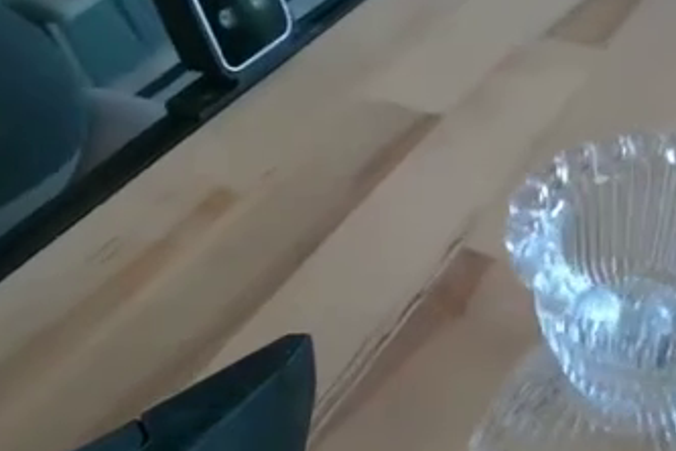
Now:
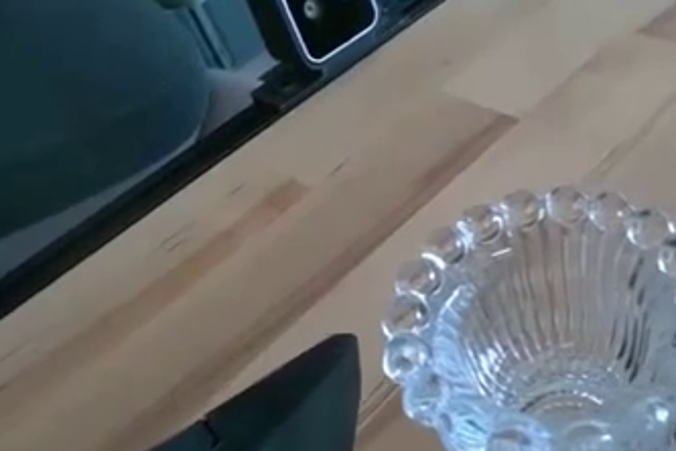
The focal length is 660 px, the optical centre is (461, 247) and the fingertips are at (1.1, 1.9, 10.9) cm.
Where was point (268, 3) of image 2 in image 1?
[185, 12]
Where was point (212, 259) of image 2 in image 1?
[149, 267]
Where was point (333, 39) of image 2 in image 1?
[249, 48]
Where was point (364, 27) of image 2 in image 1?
[278, 35]
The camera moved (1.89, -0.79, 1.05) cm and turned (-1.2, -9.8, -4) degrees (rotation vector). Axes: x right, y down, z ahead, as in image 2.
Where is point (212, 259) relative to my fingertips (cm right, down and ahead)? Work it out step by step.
Match in image 1: (149, 267)
Lens distortion: small
With the camera's turn undone = (149, 267) rotated by (1.2, 9.8, 4) degrees = (278, 236)
Parallax in x = 278 - 212 = 66 px
Pixels from centre = 278 - 461 = -183 px
Depth = (focal length * move right - pixels from centre * move ahead) / parallax = (660 * 1.89 - (-183) * 1.05) / 66 = (1247.4 - (-192.15)) / 66 = 1439.55 / 66 = 21.8 cm
Right of the camera = (x - centre x) * depth / focal length = (212 - 461) * 21.8 / 660 = -8.2 cm
Down from the camera = (y - centre y) * depth / focal length = (259 - 247) * 21.8 / 660 = 0.4 cm
From the fingertips = (right, down, depth) - fingertips = (-8.2, 0.4, 21.8) - (1.1, 1.9, 10.9) = (-9.3, -1.5, 10.9) cm
If I closed now, would that point be between the fingertips? no
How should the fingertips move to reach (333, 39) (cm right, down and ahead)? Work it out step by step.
Match in image 1: (249, 48)
Lens distortion: small
With the camera's turn undone = (249, 48) rotated by (1.2, 9.8, 4) degrees = (381, 30)
Parallax in x = 381 - 333 = 48 px
Pixels from centre = 381 - 461 = -80 px
Depth = (focal length * move right - pixels from centre * move ahead) / parallax = (660 * 1.89 - (-80) * 1.05) / 48 = (1247.4 - (-84)) / 48 = 1331.4 / 48 = 27.7 cm
Right of the camera = (x - centre x) * depth / focal length = (333 - 461) * 27.7 / 660 = -5.4 cm
Down from the camera = (y - centre y) * depth / focal length = (39 - 247) * 27.7 / 660 = -8.7 cm
From the fingertips = (right, down, depth) - fingertips = (-5.4, -8.7, 27.7) - (1.1, 1.9, 10.9) = (-6.5, -10.6, 16.8) cm
If I closed now, would that point be between the fingertips? no
